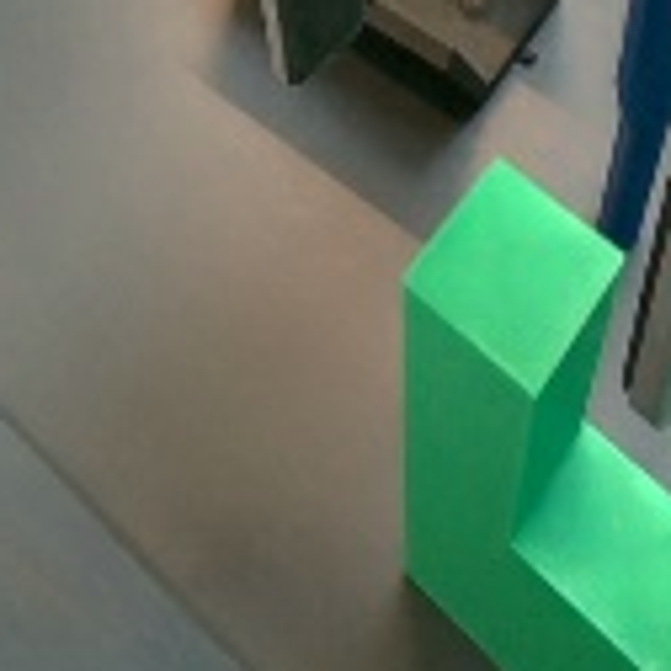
[request] please estimate depth for point (455, 343)
In centimetres, please.
[reply] About 14.8 cm.
[request] How far does point (55, 418) lie from the point of view of this shot? In centimetres, please.
[reply] About 26.4 cm.
[request] distance camera point (354, 98)
In centimetres, please.
[reply] About 31.4 cm.
[request] Given point (519, 311) and point (284, 338), return the one farther from the camera.
[reply] Point (284, 338).
[request] Distance of point (151, 157) from camera < 20 cm? Write 1 for yes and 0 for no.
[reply] 0
